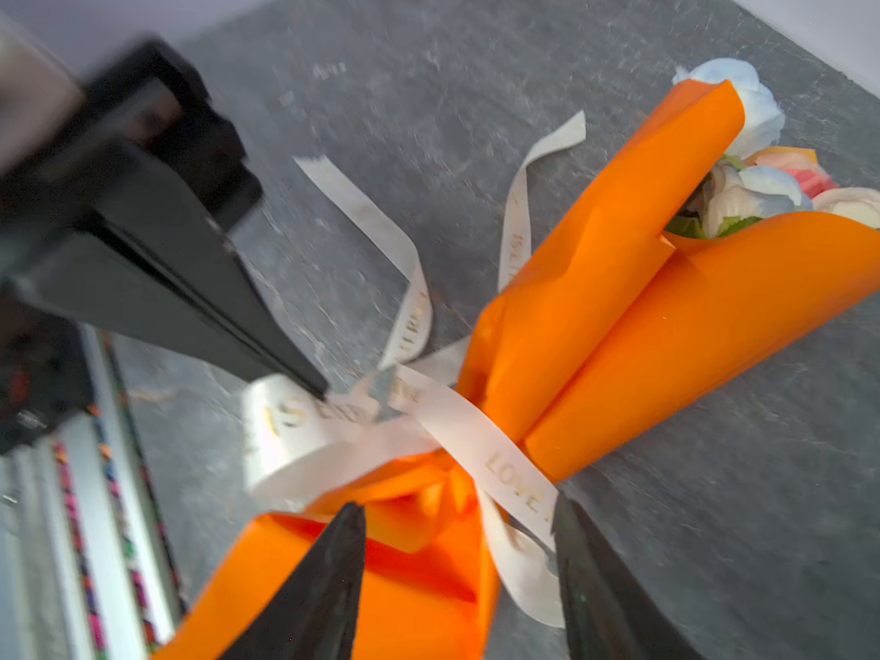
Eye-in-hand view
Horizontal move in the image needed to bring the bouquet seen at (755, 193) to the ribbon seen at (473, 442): left.
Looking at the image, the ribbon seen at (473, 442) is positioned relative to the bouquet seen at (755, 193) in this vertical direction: down.
